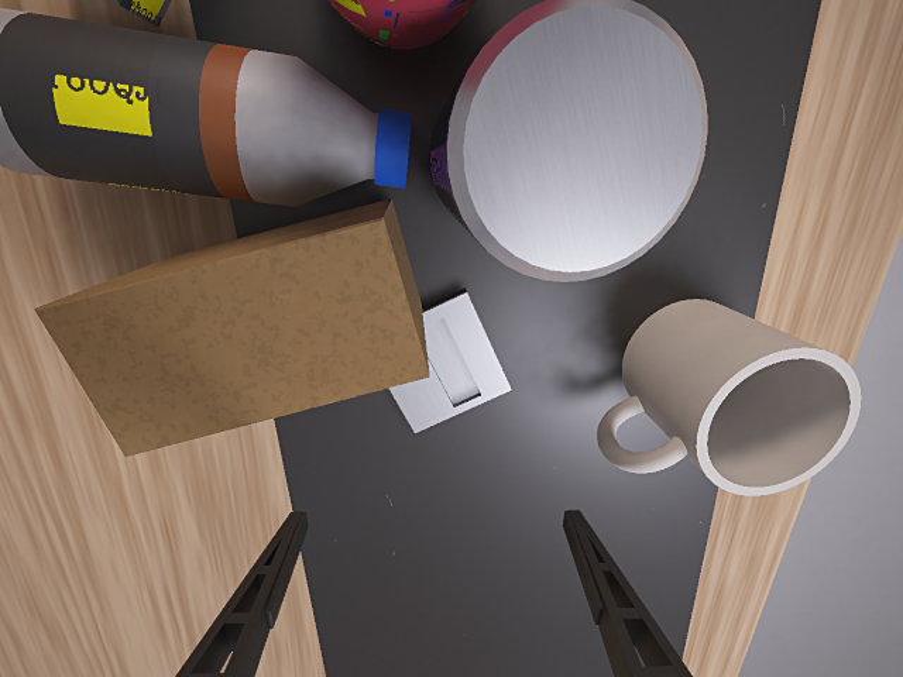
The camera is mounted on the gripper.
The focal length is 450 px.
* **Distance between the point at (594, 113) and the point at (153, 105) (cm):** 15cm
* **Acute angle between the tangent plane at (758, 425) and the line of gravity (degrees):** 0°
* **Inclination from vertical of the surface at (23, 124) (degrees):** 70°
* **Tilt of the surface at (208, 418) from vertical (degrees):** 90°
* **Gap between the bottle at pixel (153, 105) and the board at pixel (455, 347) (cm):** 6cm
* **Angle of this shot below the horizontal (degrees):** 69°
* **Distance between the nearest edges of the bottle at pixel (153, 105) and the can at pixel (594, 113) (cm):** 1cm
